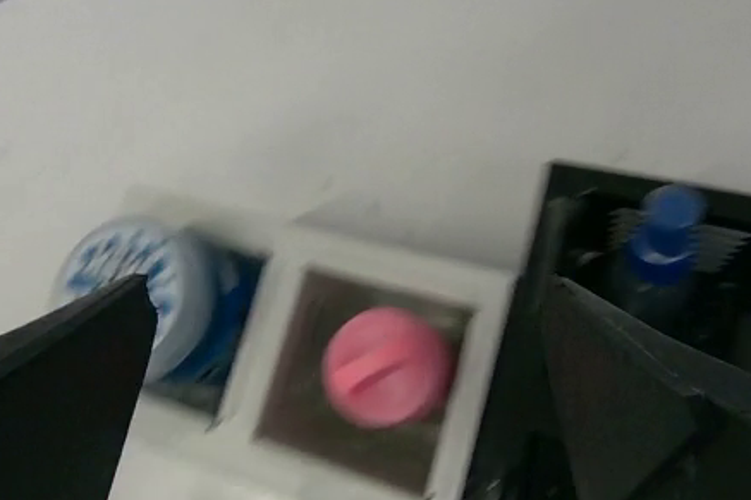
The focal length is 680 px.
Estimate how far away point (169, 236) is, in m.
0.267
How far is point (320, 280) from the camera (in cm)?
28.4
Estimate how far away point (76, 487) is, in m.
0.112
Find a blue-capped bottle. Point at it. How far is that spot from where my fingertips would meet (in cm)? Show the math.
Where the fingertips would meet: pixel (344, 293), depth ~ 14.9 cm
Blue-capped bottle: pixel (655, 262), depth ~ 24.7 cm
Ahead = object depth - fingertip depth = 24.7 - 14.9 = 9.8 cm
Right of the fingertips ~ 11.0 cm
Down from the fingertips ~ 0.1 cm
Straight-line distance = sqrt(ahead**2 + right**2 + down**2) = sqrt(9.8**2 + 11.0**2 + 0.1**2) = 14.7 cm
